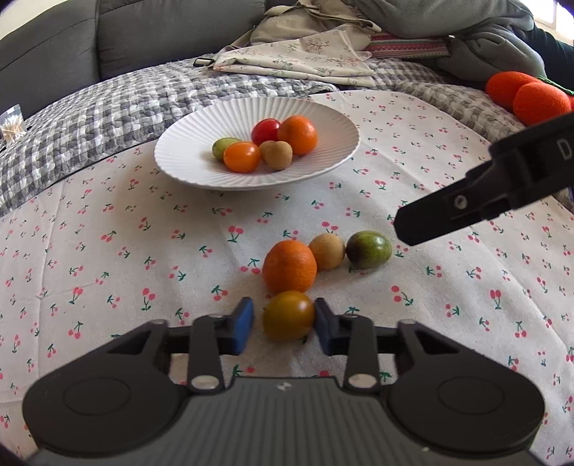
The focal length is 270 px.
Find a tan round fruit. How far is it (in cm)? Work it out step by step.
Location: (326, 251)
Edges: (322, 234), (335, 268)
Size in the image = sqrt((335 - 322)^2 + (268 - 234)^2) = 36 px
Real size: about 2.5 cm
Depth = focal length * real size / size in the image = 270 * 2.5 / 36 = 18.8 cm
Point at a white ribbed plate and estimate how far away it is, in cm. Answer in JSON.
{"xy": [323, 118], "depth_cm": 29.4}
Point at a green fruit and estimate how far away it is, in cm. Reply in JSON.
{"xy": [368, 250], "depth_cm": 17.4}
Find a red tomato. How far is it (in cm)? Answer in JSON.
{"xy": [264, 130], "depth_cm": 27.0}
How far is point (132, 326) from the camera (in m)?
0.159
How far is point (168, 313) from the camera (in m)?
0.166
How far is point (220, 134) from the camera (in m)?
0.298
